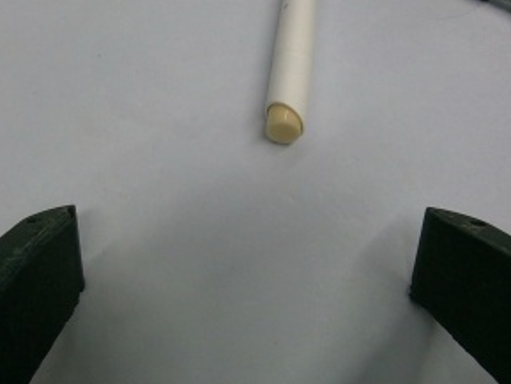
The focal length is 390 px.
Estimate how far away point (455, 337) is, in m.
0.079
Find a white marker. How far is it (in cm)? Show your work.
Pixel: (290, 62)
Endpoints: (272, 62), (311, 66)
Size in pixels = sqrt((311 - 272)^2 + (66 - 62)^2) = 39 px
Real size: about 1.3 cm
Depth = focal length * real size / size in pixels = 390 * 1.3 / 39 = 13.0 cm
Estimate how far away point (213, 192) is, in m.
0.115
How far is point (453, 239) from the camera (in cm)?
7.7
